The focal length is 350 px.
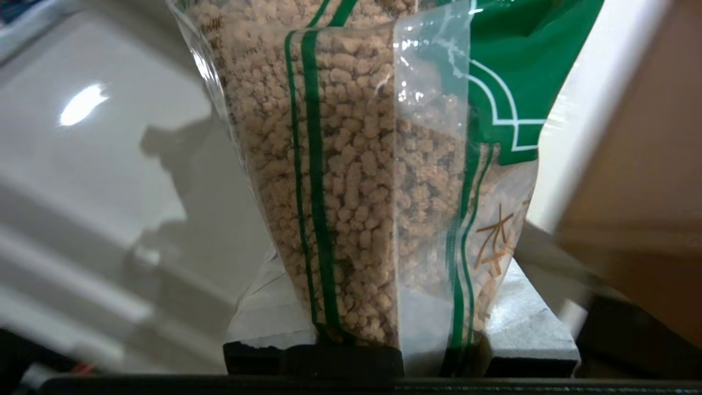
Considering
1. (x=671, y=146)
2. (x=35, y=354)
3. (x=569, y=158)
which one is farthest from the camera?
(x=35, y=354)

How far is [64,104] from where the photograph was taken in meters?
0.464

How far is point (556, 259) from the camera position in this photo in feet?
1.311

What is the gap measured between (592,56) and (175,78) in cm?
54.1

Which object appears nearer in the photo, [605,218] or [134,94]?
[605,218]

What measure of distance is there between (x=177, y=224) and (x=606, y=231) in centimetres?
48.8

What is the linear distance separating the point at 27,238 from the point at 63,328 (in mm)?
190

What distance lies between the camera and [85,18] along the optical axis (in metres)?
0.483

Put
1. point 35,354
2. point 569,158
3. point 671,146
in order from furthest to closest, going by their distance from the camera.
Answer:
point 35,354 > point 569,158 > point 671,146

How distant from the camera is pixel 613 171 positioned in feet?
1.079

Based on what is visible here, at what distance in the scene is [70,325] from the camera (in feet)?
1.817

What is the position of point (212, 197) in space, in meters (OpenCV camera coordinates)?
(-0.192, 0.001, 0.493)

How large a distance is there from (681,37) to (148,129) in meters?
0.629

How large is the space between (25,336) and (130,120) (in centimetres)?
38.0

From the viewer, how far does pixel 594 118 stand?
398 mm

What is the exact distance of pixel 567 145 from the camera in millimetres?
389

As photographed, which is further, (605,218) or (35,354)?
(35,354)

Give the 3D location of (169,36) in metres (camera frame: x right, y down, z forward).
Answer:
(-0.250, -0.223, 0.490)

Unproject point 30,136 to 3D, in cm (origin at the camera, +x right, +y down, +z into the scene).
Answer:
(-40.8, -7.7, 45.1)

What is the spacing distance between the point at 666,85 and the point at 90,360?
82.8cm

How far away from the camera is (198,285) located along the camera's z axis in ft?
1.574

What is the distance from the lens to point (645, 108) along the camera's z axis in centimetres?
33.9

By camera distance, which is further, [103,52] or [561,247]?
[103,52]
